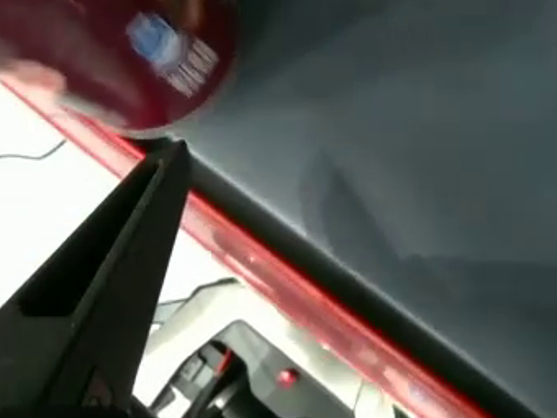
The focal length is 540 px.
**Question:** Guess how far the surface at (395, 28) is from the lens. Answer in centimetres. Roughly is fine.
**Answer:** 17 cm

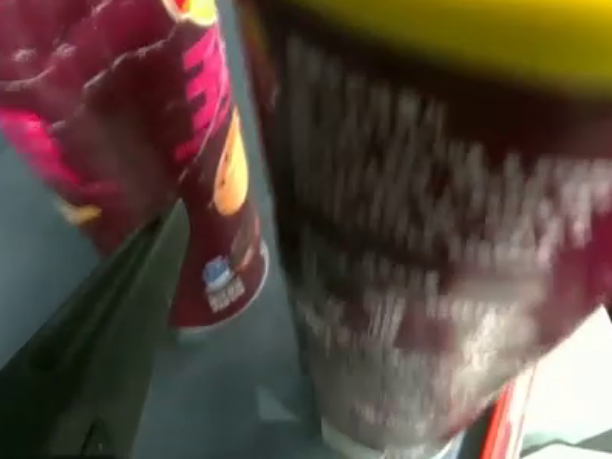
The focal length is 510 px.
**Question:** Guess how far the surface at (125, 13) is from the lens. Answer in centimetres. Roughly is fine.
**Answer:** 11 cm

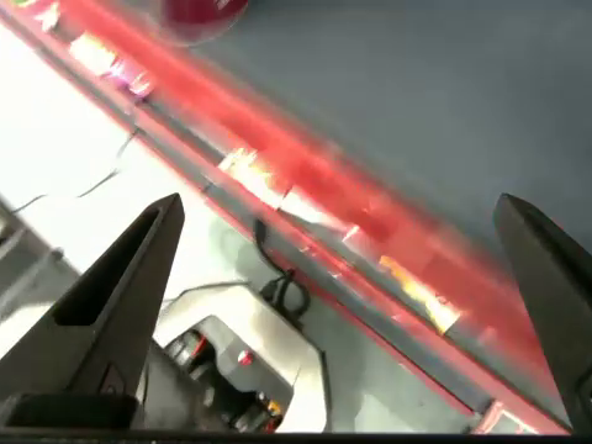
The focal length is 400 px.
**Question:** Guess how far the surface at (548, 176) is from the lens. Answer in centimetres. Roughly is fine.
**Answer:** 18 cm

